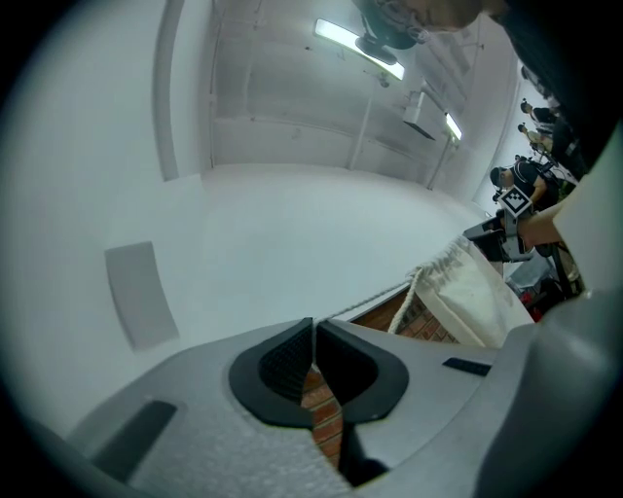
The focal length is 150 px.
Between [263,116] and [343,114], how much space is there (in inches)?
38.29

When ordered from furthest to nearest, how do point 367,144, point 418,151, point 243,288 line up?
point 418,151, point 367,144, point 243,288

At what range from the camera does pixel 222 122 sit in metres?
1.017

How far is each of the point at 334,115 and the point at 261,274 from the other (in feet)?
6.604

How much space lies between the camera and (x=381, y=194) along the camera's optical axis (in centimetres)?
133.2

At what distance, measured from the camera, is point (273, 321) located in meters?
0.363

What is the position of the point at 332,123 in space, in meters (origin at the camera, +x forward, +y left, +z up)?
(1.489, -0.273, 1.541)

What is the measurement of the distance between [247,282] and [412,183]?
10.722ft

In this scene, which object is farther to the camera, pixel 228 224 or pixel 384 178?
pixel 384 178

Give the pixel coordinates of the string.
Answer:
(352, 307)

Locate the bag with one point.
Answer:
[476,291]

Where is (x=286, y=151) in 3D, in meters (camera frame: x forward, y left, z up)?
(1.458, 0.264, 1.073)

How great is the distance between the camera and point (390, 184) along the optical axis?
1.797m

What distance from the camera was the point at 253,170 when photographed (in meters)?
1.208

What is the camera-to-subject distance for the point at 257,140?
1.271 m

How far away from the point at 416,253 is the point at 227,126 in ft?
6.132

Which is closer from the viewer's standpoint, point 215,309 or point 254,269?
point 215,309

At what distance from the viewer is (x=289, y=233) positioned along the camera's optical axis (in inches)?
25.19

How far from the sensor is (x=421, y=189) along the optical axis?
228.0cm
